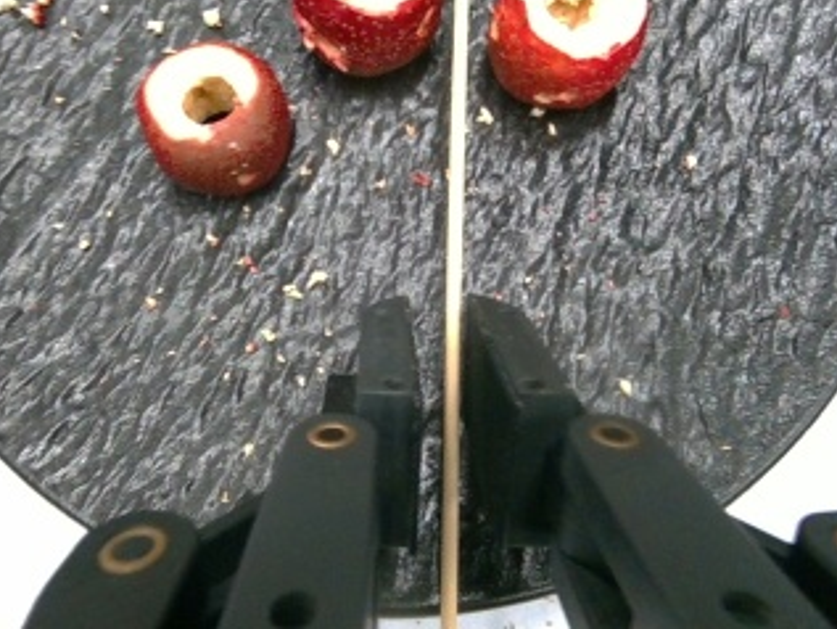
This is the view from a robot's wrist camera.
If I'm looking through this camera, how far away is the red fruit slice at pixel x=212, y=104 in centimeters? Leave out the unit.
11.5
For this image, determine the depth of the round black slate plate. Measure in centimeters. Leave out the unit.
11.4
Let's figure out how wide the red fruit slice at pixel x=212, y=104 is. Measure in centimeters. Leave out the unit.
2.8
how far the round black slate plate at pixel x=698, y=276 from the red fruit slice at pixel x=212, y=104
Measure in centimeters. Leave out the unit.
10.4
